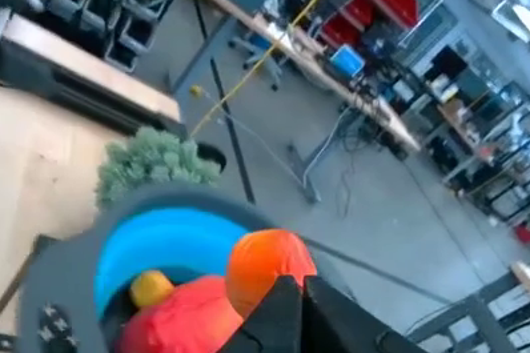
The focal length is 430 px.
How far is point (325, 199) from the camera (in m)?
3.321
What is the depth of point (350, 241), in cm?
310.7
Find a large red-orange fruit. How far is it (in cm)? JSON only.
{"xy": [269, 256], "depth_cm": 12.4}
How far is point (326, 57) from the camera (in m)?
2.600
